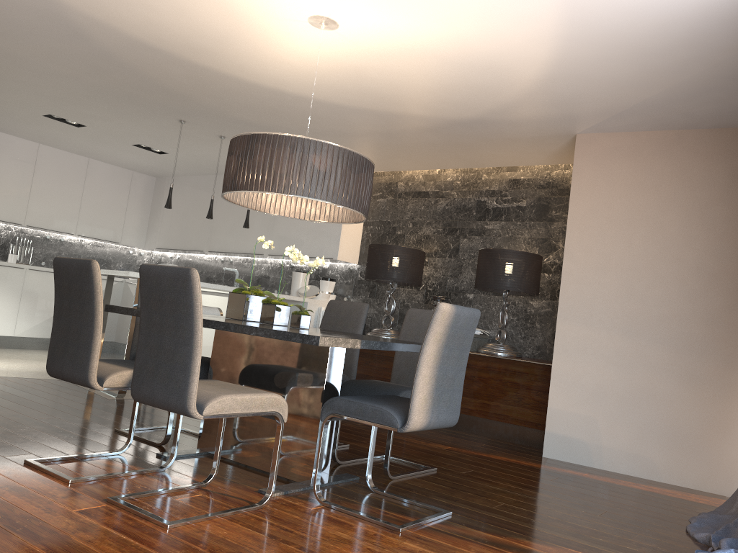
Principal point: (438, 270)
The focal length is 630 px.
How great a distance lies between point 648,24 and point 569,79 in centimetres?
82

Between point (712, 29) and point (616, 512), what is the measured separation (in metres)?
2.54

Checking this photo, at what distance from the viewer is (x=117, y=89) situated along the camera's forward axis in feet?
17.4

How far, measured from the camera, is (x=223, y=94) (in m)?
5.10

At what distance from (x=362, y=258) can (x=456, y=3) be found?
14.1 feet

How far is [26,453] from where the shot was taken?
3.10m

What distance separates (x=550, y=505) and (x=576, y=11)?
2.54m

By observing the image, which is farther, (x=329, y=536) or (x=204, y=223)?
(x=204, y=223)

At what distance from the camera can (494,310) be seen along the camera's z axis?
623 cm

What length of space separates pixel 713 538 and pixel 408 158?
4.44 metres

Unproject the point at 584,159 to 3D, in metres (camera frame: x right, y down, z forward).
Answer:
(1.13, -0.86, 4.92)

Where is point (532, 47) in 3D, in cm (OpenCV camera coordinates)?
(53, -127, 360)

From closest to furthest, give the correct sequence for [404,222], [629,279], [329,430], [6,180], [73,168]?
[329,430]
[629,279]
[404,222]
[6,180]
[73,168]

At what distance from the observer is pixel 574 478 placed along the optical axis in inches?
162

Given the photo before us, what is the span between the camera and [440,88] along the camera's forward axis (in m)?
4.40

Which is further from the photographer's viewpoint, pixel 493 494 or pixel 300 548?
pixel 493 494

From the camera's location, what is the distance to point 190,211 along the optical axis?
336 inches

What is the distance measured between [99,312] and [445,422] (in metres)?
1.61

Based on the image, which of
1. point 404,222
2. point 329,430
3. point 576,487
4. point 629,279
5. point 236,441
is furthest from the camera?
point 404,222

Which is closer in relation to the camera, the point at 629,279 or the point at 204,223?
the point at 629,279

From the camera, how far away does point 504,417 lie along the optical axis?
5251 mm

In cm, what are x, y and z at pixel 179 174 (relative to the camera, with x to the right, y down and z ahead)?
(-353, -130, 865)

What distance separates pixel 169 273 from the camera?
246cm
